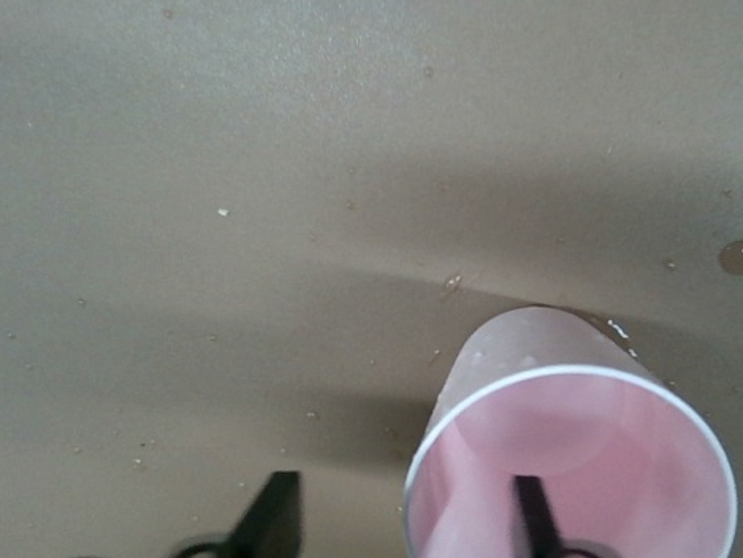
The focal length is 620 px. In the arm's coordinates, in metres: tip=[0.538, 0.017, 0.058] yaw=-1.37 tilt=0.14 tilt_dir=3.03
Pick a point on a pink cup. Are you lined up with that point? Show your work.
Pink cup: pixel (542, 398)
Spot straight below the gripper: (423, 425)
Error right in the picture ≈ 0.042 m
Error up in the picture ≈ 0.013 m
Picture right, in the arm's axes = (cos(yaw), sin(yaw)) = (cos(-1.37), sin(-1.37)) = (0.199, -0.980)
Picture up, in the arm's axes = (-sin(yaw), cos(yaw)) = (0.980, 0.199)
Move = error right × picture right + error up × picture up = 0.042 × (0.199, -0.980) + 0.013 × (0.980, 0.199) = (0.021, -0.039) m
Goal = tip + move = (0.538, 0.017) + (0.021, -0.039) = (0.559, -0.022) m
Length of the move = √(0.021² + (-0.039)²) = 0.044 m
Lined up (within 0.02 m)? 0.044 ≥ 0.02, so no
